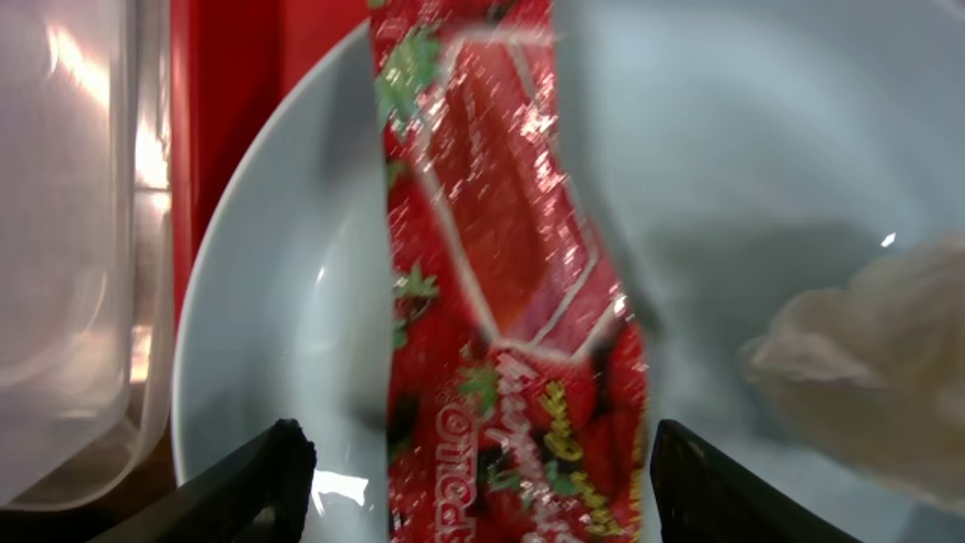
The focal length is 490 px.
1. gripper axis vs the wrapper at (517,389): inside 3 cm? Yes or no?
yes
